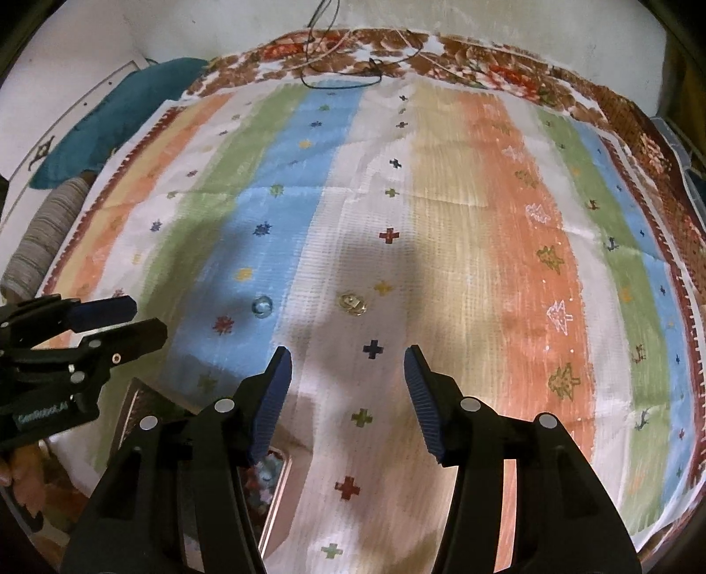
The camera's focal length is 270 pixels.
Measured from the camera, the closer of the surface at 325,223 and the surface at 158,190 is the surface at 325,223.
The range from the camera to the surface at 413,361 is 4.3 inches.
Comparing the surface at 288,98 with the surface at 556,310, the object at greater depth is the surface at 288,98.
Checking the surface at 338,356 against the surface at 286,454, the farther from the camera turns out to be the surface at 338,356.
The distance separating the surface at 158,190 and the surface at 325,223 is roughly 13.0 inches.
